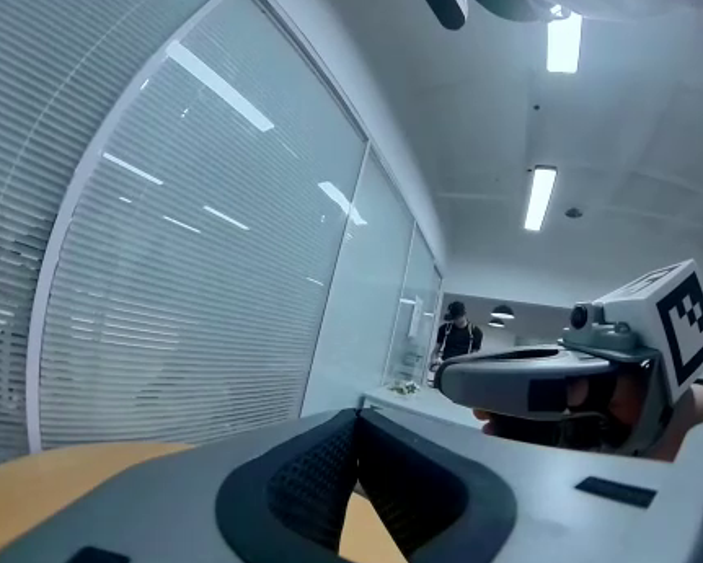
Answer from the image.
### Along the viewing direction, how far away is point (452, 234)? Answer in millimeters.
4177 mm

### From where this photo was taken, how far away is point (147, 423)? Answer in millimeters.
566 mm

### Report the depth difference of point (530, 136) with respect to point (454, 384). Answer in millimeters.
2228 mm

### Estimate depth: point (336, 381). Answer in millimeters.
1508 mm

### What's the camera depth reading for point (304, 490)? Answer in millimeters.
65 mm

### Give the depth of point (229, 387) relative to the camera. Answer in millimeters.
845 mm

